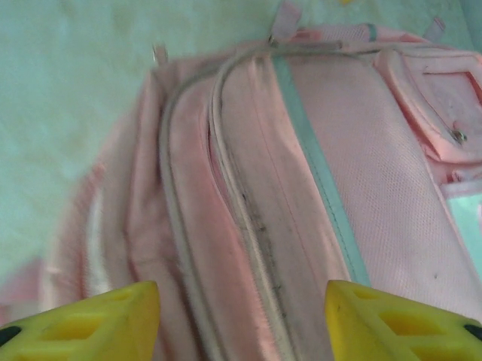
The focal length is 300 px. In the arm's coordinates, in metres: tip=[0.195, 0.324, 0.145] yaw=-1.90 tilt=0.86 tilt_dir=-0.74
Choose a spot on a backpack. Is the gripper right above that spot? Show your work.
Backpack: at (272, 169)
Spot straight below the gripper: (185, 289)
Offset right in the image: about 0.039 m
Offset up in the image: about 0.064 m
Image right, in the arm's axes = (cos(yaw), sin(yaw)) = (cos(-1.90), sin(-1.90)) = (-0.323, -0.946)
Image up, in the arm's axes = (-sin(yaw), cos(yaw)) = (0.946, -0.323)
Move = offset right * image right + offset up * image up = 0.039 * (-0.323, -0.946) + 0.064 * (0.946, -0.323) = (0.048, -0.058) m
Target = tip + move = (0.195, 0.324) + (0.048, -0.058) = (0.243, 0.266) m
Length of the move = sqrt(0.048^2 + (-0.058)^2) = 0.075 m
Lined up (within 0.02 m)? 0.075 >= 0.02, so no
